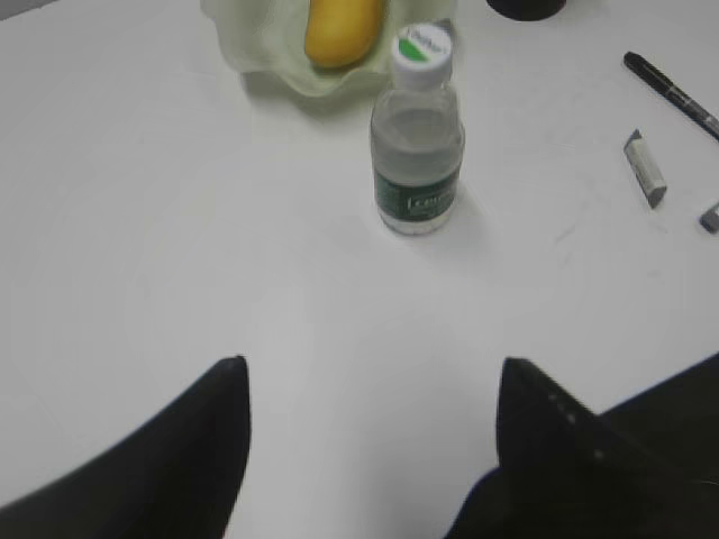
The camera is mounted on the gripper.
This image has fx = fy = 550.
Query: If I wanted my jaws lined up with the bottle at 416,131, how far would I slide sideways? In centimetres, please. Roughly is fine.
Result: right 3 centimetres
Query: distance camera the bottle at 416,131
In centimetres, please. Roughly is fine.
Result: ~31 centimetres
